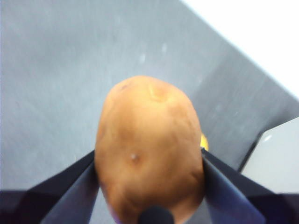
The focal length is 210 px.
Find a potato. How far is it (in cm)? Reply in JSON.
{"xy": [149, 144], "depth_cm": 8.5}
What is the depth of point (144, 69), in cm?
46.8
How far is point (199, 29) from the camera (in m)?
0.59
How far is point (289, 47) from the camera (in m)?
0.54
